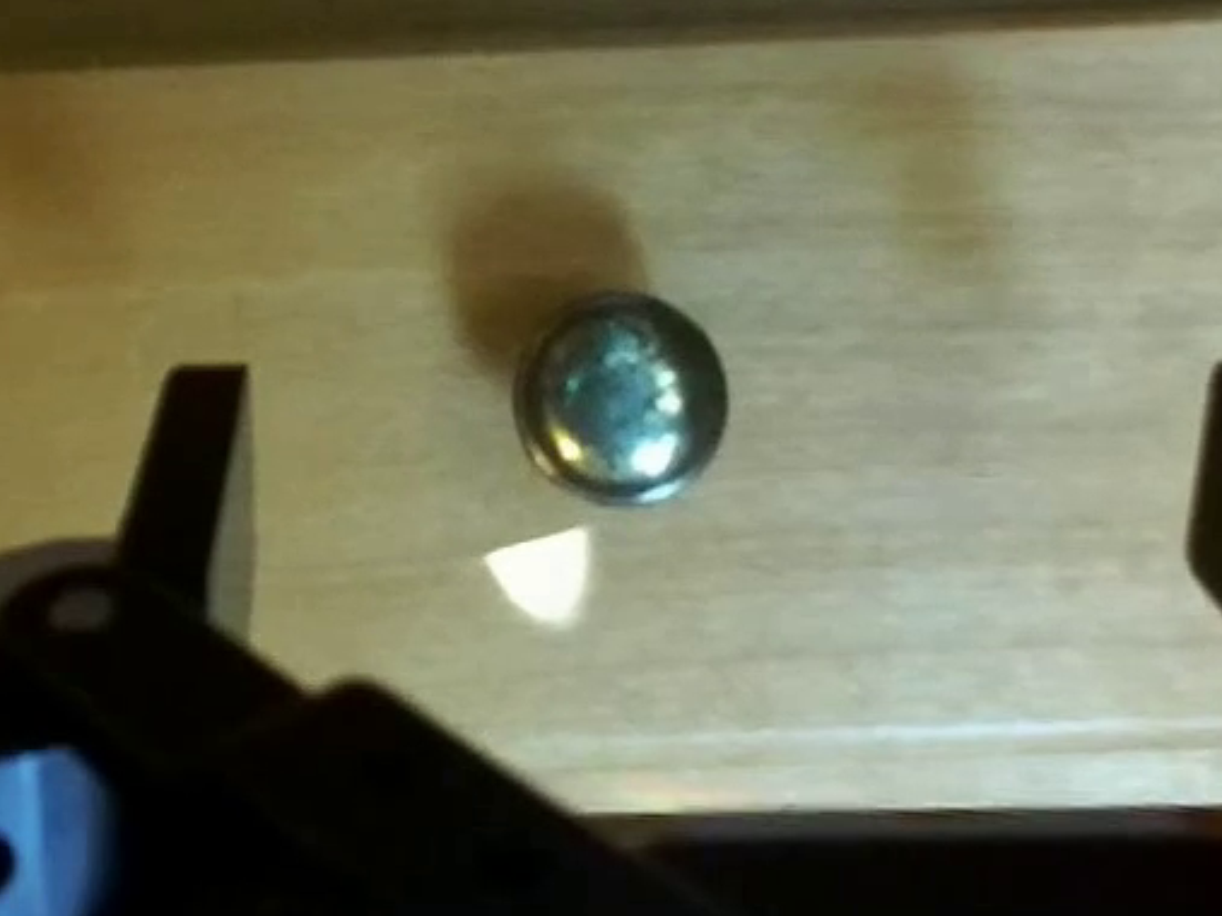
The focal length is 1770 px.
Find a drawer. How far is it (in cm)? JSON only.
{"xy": [10, 288], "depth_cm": 21.1}
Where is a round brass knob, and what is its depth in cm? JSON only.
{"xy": [625, 401], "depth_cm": 18.9}
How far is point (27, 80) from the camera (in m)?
0.211
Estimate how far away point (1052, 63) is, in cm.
21.0
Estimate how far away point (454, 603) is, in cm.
21.0
